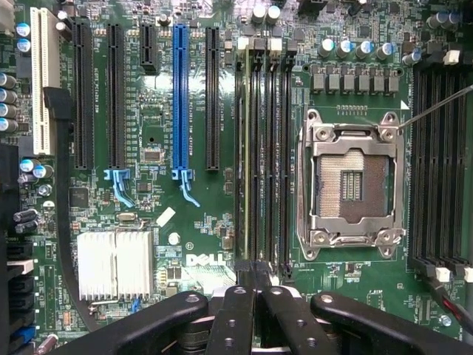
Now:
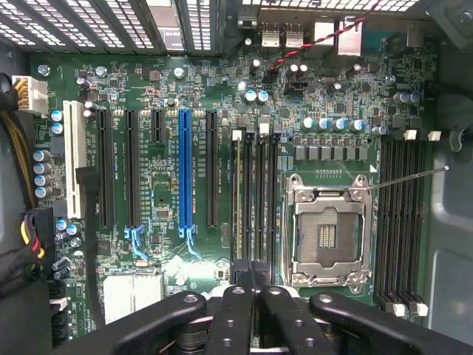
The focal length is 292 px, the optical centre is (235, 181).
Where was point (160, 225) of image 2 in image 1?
[150, 169]
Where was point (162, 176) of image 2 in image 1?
[152, 109]
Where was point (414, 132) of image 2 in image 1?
[456, 52]
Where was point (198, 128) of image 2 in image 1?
[196, 52]
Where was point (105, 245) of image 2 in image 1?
[81, 194]
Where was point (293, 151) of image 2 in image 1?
[310, 81]
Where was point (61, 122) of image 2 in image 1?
[29, 37]
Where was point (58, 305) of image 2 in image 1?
[21, 267]
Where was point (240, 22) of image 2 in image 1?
out of view
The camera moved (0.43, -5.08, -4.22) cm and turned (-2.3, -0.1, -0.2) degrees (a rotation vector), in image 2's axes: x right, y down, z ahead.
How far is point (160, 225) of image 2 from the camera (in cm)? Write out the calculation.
In image 1: (150, 169)
Lens distortion: small
Without the rotation = (150, 169) rotated by (2.3, 0.1, 0.2) degrees = (150, 157)
Disparity in y = 157 - 225 = -68 px
Pixels from centre = 157 - 181 = -24 px
Depth = (focal length * move down - pixels from centre * move ahead) / disparity = (292 * (-5.08) - (-24) * (-4.22)) / (-68) = (-1483.36 - 101.28) / (-68) = -1584.64 / (-68) = 23.3 cm
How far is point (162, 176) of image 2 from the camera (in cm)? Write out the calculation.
In image 1: (152, 109)
Lens distortion: small
Without the rotation = (152, 109) rotated by (2.3, 0.1, 0.2) degrees = (152, 96)
Disparity in y = 96 - 176 = -80 px
Pixels from centre = 96 - 181 = -85 px
Depth = (focal length * move down - pixels from centre * move ahead) / disparity = (292 * (-5.08) - (-85) * (-4.22)) / (-80) = (-1483.36 - 358.7) / (-80) = -1842.06 / (-80) = 23.0 cm
